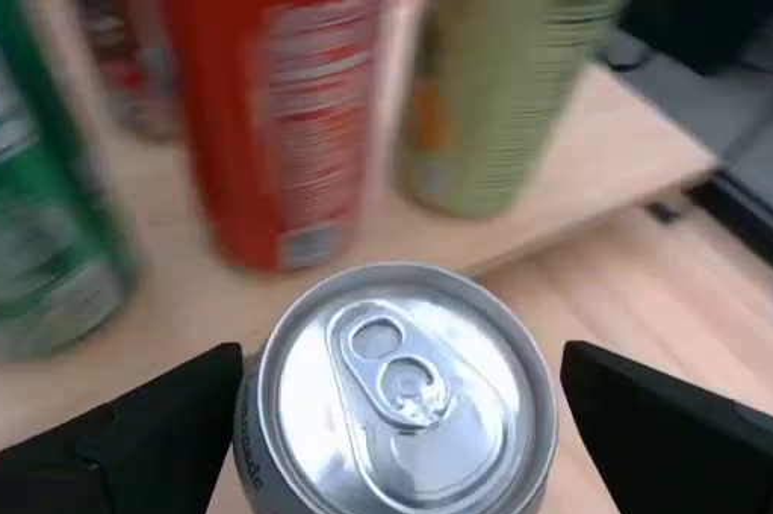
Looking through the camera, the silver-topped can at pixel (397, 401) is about 3.6 inches away.
